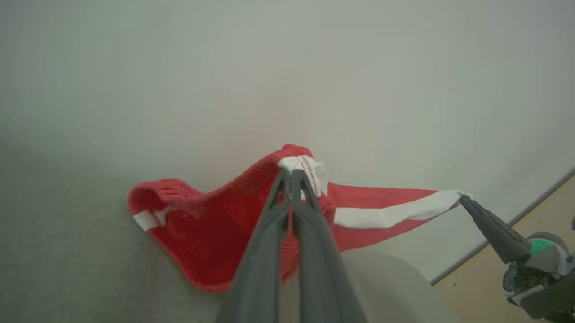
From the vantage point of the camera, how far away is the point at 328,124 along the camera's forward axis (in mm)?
395

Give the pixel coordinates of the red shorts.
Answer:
(211,233)

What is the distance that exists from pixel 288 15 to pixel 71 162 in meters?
0.361

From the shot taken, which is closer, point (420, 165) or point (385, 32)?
point (385, 32)

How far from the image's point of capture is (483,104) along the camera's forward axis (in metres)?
0.505

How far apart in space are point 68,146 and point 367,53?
18.06 inches

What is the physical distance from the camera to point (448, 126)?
504mm

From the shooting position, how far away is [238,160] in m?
0.373

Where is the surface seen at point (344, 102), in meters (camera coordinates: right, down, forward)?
(0.098, -0.122, 0.382)

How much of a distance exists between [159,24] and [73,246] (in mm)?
248

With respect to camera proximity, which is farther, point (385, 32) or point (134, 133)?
point (385, 32)

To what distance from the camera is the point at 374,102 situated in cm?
40.3

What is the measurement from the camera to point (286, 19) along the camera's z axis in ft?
0.946

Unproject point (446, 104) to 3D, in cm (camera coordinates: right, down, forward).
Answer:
(34.5, -14.9, 46.7)

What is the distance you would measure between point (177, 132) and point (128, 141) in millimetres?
67

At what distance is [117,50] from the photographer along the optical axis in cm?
24.6

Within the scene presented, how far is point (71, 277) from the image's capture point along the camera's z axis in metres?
0.128
